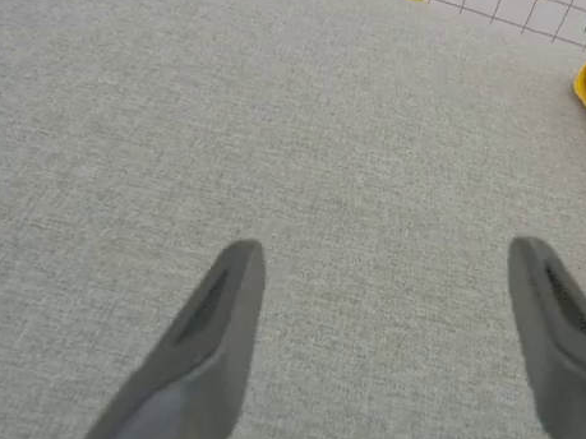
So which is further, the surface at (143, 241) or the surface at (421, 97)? the surface at (421, 97)
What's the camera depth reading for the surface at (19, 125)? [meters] about 0.235 m
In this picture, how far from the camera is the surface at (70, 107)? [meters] about 0.246 m
